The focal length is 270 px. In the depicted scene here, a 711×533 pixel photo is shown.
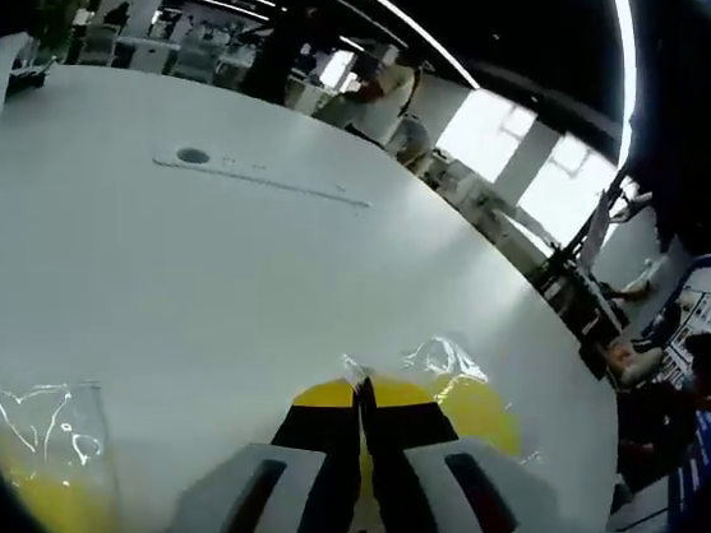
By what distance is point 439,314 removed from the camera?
0.256 m

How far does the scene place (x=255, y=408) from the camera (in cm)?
10.8

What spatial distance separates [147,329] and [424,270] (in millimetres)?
283

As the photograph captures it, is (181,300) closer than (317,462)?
No

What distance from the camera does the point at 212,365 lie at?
113mm

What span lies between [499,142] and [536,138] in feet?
2.458

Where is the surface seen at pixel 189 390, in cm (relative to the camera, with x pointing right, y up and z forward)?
(-7.5, -5.7, 9.6)

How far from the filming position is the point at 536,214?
3.737m

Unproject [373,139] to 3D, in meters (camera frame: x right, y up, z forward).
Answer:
(0.130, 0.939, 1.846)

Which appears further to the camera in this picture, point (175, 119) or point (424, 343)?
point (175, 119)

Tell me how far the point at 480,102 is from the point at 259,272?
5.849 meters

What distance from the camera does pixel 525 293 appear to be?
1.594 ft

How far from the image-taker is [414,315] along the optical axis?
0.234m

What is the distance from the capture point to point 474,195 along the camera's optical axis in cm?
436.8

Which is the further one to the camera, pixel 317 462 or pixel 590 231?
pixel 590 231

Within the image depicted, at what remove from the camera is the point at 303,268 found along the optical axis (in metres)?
0.207

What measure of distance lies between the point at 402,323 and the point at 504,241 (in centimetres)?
213.6

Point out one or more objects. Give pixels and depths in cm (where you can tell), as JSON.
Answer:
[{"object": "small round grommet", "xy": [193, 156], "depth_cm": 24.8}, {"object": "bagged yellow block", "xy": [474, 412]}]
